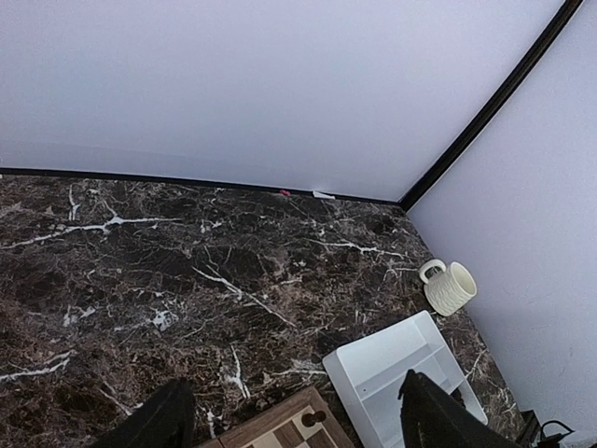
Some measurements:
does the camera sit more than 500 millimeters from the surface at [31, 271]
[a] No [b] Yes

[a]

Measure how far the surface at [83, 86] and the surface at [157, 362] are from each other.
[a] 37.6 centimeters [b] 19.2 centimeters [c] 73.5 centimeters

[a]

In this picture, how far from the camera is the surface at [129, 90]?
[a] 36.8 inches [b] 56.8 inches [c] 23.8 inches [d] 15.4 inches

[d]

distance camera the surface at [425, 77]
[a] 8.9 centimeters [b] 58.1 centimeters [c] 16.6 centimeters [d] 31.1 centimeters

[b]

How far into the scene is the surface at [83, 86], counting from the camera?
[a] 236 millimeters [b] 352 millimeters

[b]

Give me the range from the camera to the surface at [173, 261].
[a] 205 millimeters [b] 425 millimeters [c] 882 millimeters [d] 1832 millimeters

[b]

